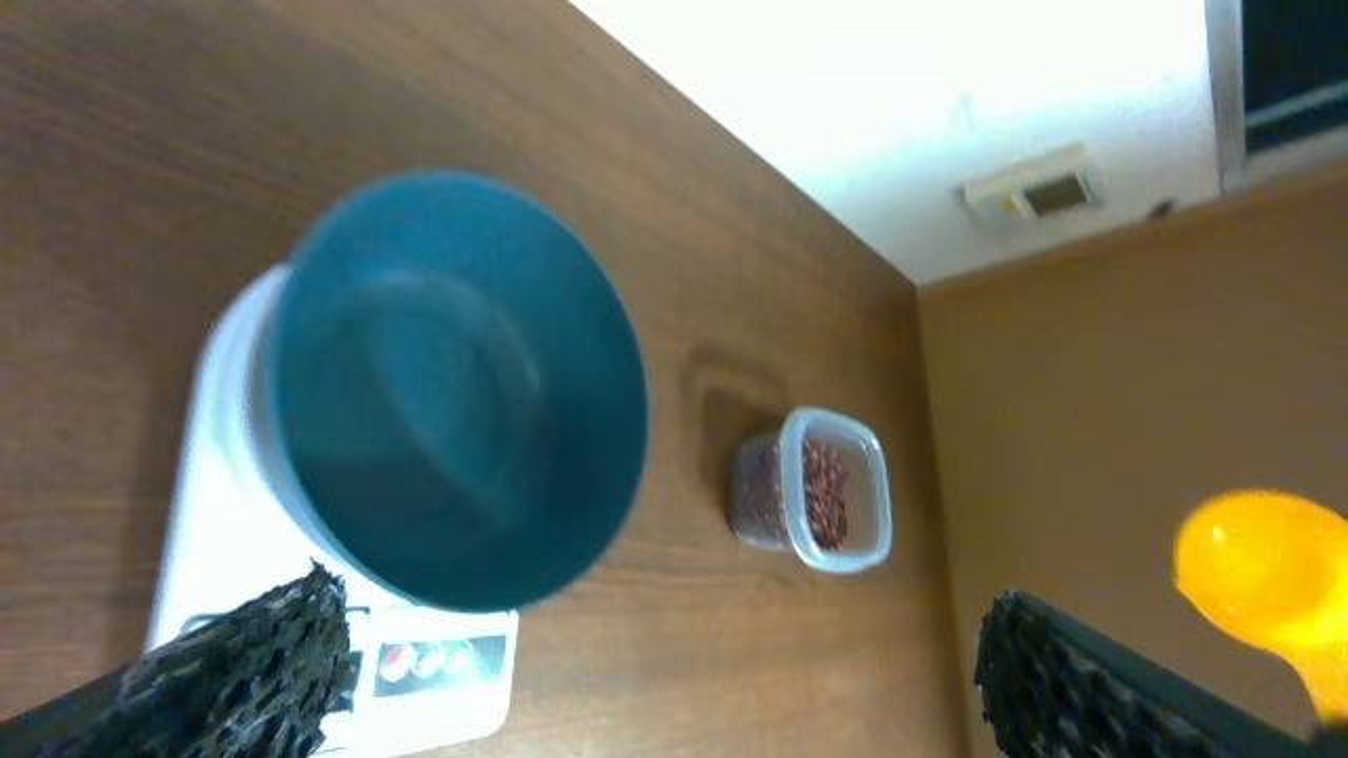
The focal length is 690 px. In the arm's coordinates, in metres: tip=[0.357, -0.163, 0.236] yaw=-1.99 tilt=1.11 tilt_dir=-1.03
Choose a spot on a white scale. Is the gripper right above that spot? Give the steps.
White scale: at (428, 702)
Going straight down, the gripper lands at: (164, 629)
Offset right in the picture ≈ 0.108 m
Offset up in the picture ≈ -0.029 m
Picture right, in the arm's axes = (cos(yaw), sin(yaw)) = (cos(-1.99), sin(-1.99)) = (-0.407, -0.913)
Picture up, in the arm's axes = (-sin(yaw), cos(yaw)) = (0.913, -0.407)
Move = offset right · picture right + offset up · picture up = 0.108 · (-0.407, -0.913) + (-0.029) · (0.913, -0.407) = (-0.070, -0.087) m
New position = tip + move = (0.357, -0.163) + (-0.070, -0.087) = (0.287, -0.250) m
Distance to move = √((-0.070)² + (-0.087)²) = 0.112 m
Lined up (within 0.02 m)? 0.112 ≥ 0.02, so no
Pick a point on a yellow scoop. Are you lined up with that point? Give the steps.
Yellow scoop: at (1260, 544)
Going straight down, the gripper lands at: (164, 629)
Offset right in the picture ≈ 0.324 m
Offset up in the picture ≈ 0.040 m
Picture right, in the arm's axes = (cos(yaw), sin(yaw)) = (cos(-1.99), sin(-1.99)) = (-0.407, -0.913)
Picture up, in the arm's axes = (-sin(yaw), cos(yaw)) = (0.913, -0.407)
Move = offset right · picture right + offset up · picture up = 0.324 · (-0.407, -0.913) + 0.040 · (0.913, -0.407) = (-0.095, -0.312) m
New position = tip + move = (0.357, -0.163) + (-0.095, -0.312) = (0.262, -0.475) m
Distance to move = √((-0.095)² + (-0.312)²) = 0.326 m
Lined up (within 0.02 m)? 0.326 ≥ 0.02, so no
